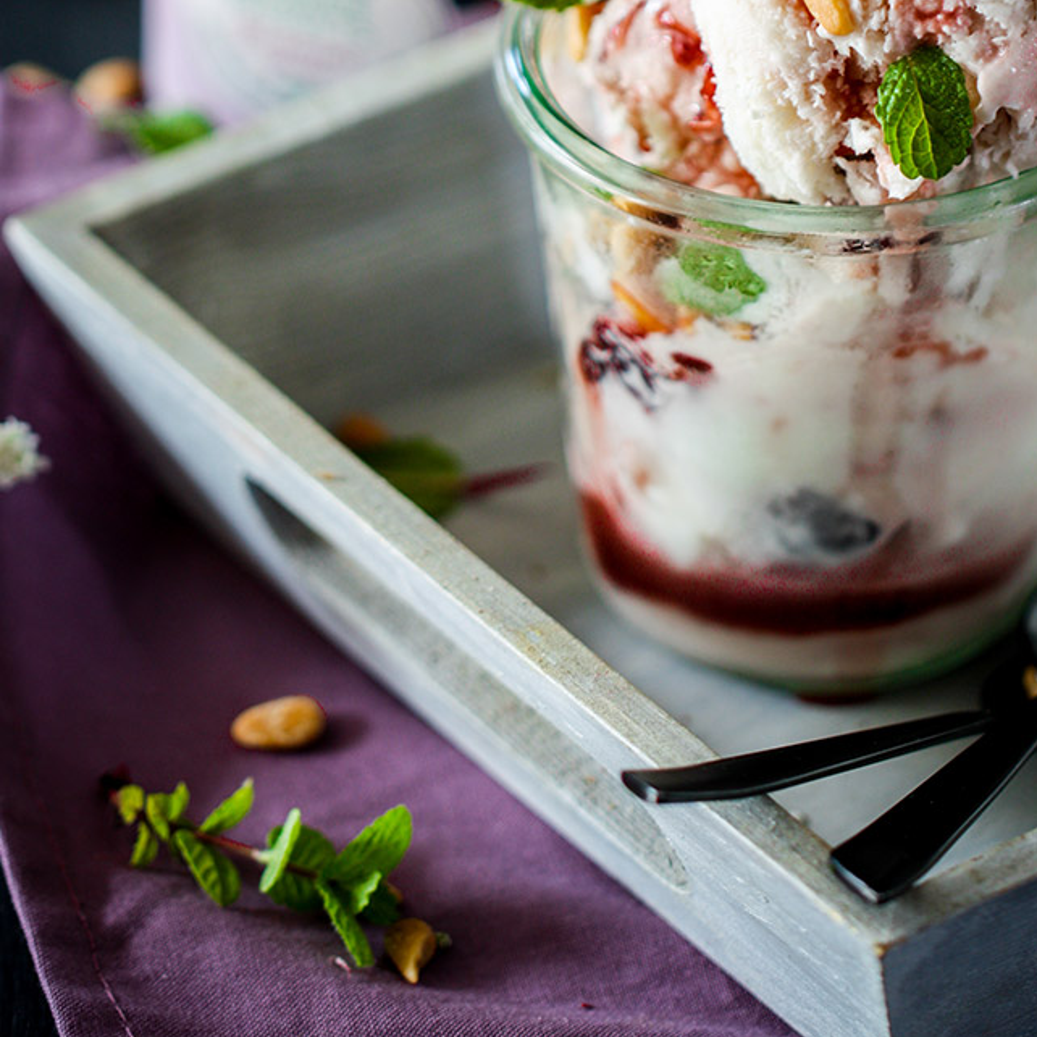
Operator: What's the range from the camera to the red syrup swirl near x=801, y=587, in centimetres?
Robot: 45.8 centimetres
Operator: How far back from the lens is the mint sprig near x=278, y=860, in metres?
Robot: 0.439 metres
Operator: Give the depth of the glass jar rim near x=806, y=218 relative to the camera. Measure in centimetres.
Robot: 41.9 centimetres
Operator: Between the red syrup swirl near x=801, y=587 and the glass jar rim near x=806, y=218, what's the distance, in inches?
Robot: 2.6 inches
